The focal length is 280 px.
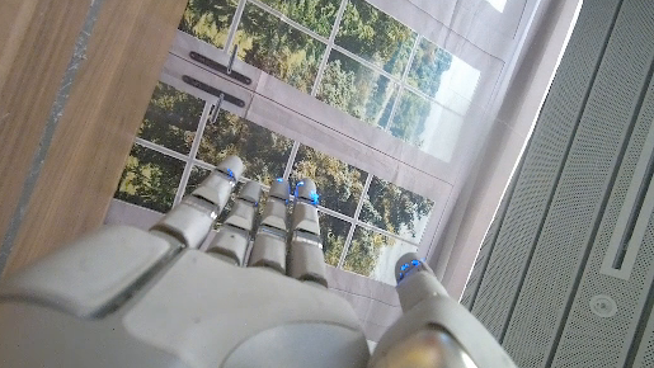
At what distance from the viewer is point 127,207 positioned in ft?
1.78

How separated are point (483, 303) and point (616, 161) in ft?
2.50

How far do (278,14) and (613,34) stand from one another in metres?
1.59

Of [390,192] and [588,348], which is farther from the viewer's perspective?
[588,348]

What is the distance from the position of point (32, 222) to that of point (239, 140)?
0.35 meters

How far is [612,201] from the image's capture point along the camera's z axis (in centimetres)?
114.1

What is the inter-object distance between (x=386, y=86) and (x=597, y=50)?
1348 mm

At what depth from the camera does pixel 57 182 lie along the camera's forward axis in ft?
1.10

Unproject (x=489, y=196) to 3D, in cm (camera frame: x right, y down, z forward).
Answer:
(43.4, 3.2, 78.5)

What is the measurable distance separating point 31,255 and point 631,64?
1955 millimetres

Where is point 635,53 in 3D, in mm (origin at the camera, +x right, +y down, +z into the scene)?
(1273, -493, 1276)

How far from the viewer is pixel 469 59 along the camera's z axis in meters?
0.76

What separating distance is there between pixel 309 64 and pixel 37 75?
474 mm

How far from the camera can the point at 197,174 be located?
0.58 m

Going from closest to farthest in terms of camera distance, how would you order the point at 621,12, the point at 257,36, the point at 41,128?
the point at 41,128
the point at 257,36
the point at 621,12

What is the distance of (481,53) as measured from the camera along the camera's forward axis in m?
0.77

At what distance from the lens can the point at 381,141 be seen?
27.80 inches

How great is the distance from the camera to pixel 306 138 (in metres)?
0.65

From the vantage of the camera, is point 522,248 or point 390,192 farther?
point 522,248

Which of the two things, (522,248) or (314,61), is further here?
(522,248)

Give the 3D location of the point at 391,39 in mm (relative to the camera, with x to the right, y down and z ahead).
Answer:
(150, -311, 695)

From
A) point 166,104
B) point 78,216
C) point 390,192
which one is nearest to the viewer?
point 78,216

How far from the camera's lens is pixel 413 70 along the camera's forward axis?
2.352 ft
